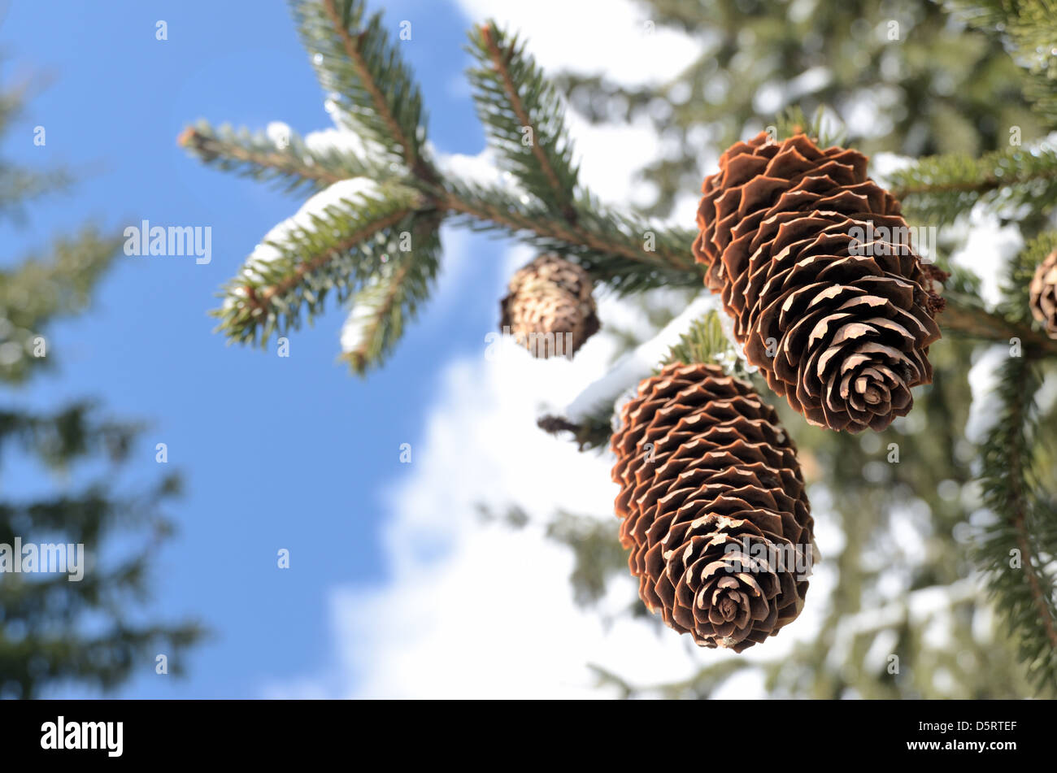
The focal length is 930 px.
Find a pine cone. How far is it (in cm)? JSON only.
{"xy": [818, 280], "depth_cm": 22.9}
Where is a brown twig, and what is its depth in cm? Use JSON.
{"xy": [525, 122], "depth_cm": 31.1}
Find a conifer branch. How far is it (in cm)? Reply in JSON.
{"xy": [313, 265], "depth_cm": 29.7}
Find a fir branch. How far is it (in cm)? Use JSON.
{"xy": [585, 240], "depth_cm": 32.7}
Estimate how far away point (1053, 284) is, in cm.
27.1
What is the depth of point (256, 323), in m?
0.283
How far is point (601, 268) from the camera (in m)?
0.334
